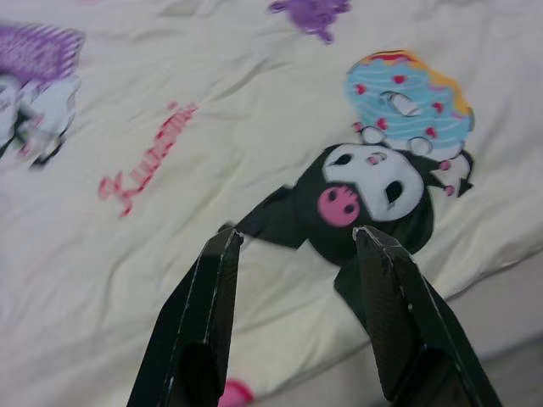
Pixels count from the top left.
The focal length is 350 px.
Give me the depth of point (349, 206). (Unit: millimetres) 336 mm
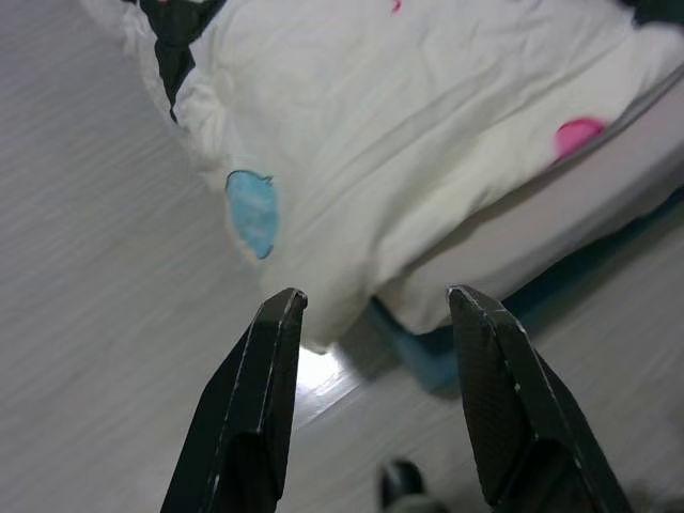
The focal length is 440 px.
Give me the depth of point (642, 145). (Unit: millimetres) 412 mm
